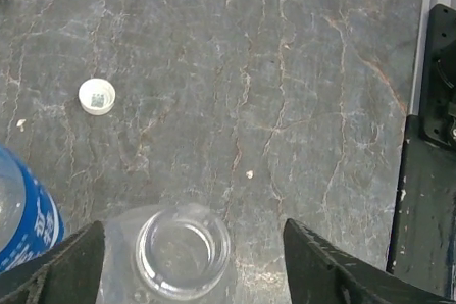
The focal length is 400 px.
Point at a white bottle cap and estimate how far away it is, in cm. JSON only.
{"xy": [96, 93], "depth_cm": 35.6}
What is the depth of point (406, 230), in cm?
38.7
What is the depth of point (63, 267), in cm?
10.8
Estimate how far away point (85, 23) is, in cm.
38.0
